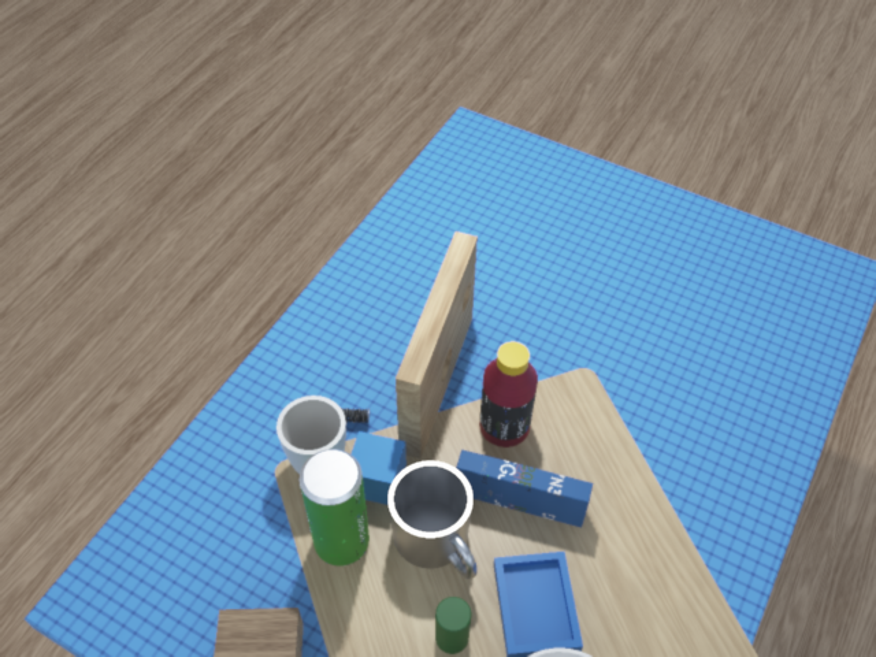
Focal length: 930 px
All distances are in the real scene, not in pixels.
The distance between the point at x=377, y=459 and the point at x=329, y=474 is 11 centimetres.
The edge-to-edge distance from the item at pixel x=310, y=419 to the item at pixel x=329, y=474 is 3 centimetres.
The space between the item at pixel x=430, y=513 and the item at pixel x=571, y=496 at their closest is 1 centimetre.
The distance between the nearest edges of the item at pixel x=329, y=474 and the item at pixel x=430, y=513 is 2 centimetres.
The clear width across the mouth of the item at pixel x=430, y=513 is 7 centimetres.
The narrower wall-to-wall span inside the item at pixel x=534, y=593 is 5 centimetres.
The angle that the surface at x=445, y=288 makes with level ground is 0°.
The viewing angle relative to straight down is 37°.
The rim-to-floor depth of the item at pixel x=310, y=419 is 8 centimetres.
